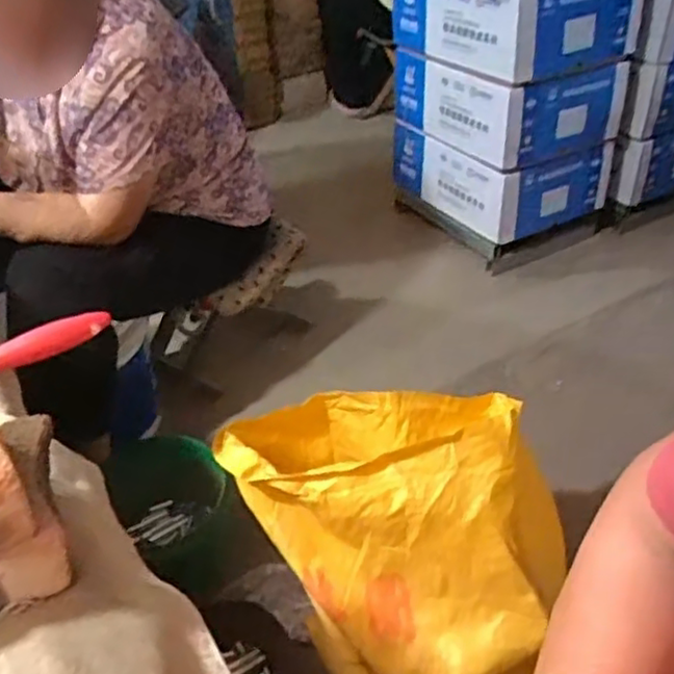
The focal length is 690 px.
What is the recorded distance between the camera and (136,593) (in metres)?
0.44

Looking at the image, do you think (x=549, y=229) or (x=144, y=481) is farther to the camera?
(x=549, y=229)

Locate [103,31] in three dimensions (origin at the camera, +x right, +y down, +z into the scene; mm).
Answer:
(-303, -397, 901)

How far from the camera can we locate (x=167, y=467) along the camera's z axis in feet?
3.59

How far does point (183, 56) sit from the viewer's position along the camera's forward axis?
99.0 cm

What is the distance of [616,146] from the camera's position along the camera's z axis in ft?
5.37

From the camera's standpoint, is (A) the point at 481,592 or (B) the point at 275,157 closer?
(A) the point at 481,592

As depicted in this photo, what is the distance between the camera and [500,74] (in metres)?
1.42

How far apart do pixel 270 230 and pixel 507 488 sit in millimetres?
718

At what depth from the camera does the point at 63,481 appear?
0.51m

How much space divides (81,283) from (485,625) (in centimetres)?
70.5

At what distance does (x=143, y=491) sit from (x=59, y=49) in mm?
655

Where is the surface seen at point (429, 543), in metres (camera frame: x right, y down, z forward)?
(0.094, 0.211, 0.709)

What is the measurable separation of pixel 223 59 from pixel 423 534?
7.486 feet

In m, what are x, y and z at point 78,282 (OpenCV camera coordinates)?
(-0.374, -0.079, 1.002)

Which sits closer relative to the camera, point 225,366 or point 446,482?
point 446,482

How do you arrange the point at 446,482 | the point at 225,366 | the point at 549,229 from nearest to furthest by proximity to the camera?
the point at 446,482
the point at 225,366
the point at 549,229

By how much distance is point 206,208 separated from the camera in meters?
1.13

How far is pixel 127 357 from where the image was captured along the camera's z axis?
1.14m

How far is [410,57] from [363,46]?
1.05 metres

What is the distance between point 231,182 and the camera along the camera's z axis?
1.15 m

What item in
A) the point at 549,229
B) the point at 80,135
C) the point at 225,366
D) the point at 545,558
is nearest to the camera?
the point at 80,135

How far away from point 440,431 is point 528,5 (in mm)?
914
